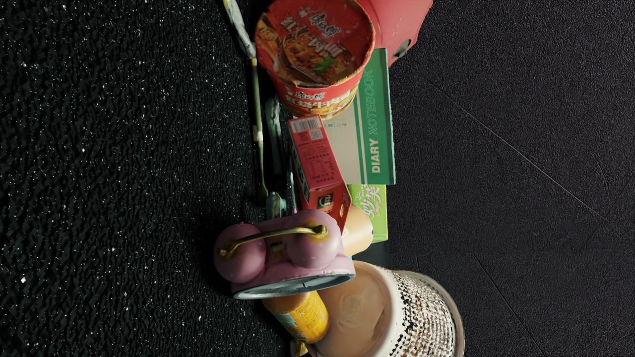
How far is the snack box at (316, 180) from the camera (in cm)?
57.7
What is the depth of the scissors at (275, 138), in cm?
54.3
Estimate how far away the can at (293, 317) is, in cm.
55.8
